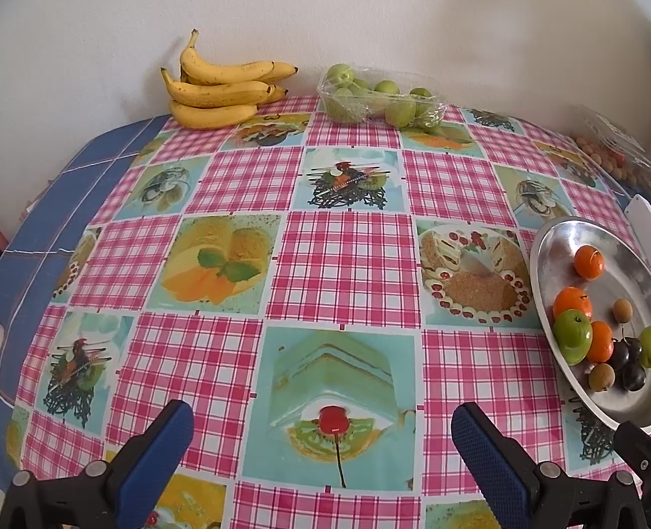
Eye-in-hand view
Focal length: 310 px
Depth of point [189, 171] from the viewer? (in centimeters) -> 38.7 centimeters, roughly.
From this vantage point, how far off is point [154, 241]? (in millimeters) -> I'd estimate 312 millimeters.
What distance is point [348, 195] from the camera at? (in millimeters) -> Approximately 331 millimeters.
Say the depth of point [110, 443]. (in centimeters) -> 17.7 centimeters or so.
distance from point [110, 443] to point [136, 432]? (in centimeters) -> approx 3.2 centimeters
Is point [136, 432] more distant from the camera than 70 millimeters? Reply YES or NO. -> YES.
